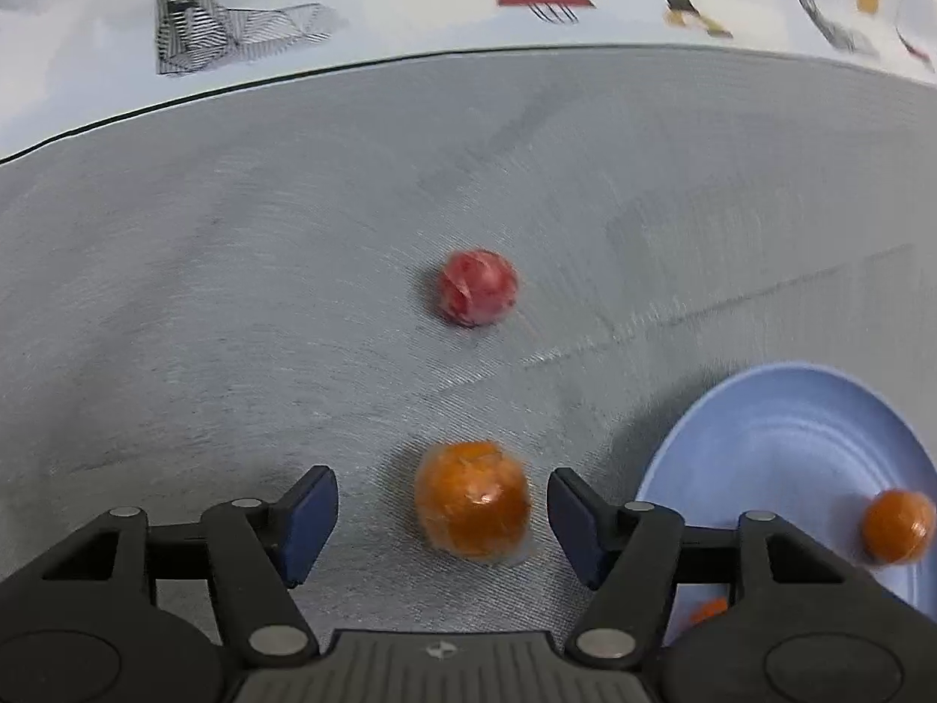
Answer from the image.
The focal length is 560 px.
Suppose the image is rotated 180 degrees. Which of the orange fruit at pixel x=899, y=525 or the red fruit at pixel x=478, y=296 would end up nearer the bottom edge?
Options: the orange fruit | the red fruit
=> the red fruit
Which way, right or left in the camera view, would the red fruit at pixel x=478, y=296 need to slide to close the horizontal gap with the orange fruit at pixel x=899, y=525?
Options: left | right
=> right
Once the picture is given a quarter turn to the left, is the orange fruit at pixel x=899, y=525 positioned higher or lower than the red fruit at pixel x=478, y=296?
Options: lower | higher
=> higher
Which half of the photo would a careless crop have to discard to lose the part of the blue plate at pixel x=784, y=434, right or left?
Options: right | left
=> right
